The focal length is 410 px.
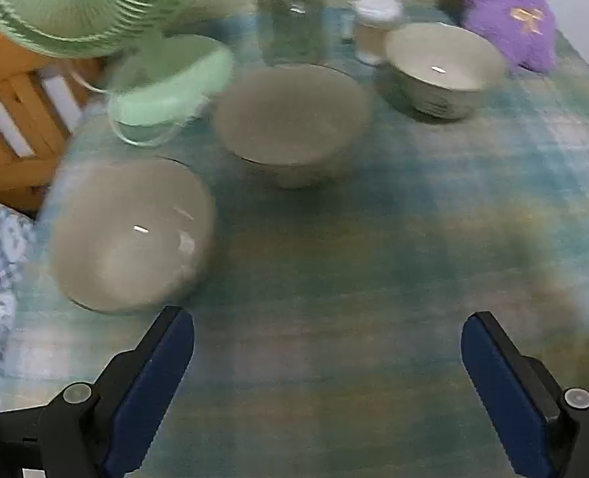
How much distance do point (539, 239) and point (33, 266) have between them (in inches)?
18.37

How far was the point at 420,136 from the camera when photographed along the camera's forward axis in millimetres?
379

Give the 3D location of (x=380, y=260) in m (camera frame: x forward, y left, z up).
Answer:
(0.312, -0.067, -0.017)

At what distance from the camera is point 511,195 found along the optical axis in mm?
330

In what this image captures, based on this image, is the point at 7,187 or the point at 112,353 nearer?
the point at 112,353

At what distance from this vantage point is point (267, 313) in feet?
0.975

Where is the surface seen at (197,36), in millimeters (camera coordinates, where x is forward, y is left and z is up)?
(488, 136, 270)

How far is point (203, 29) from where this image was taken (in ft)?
1.693

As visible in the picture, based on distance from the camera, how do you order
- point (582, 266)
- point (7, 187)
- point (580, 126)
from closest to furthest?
1. point (582, 266)
2. point (580, 126)
3. point (7, 187)

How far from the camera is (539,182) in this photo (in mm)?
335

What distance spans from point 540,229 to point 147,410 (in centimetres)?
33.7

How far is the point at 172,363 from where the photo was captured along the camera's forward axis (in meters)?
0.103

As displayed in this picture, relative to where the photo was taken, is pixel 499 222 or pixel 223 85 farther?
pixel 223 85

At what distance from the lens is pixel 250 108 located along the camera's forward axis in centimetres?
34.2

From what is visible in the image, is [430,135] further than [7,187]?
No

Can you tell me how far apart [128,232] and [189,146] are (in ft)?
0.446

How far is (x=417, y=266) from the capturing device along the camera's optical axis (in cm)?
30.5

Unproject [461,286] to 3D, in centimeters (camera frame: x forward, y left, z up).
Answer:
(29.1, -12.7, -3.9)

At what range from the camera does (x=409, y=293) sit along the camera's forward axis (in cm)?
29.4

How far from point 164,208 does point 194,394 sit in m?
0.139

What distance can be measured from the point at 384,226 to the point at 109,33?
293 millimetres

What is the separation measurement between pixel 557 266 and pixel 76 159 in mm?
497

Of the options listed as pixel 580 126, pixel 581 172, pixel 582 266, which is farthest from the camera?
pixel 580 126
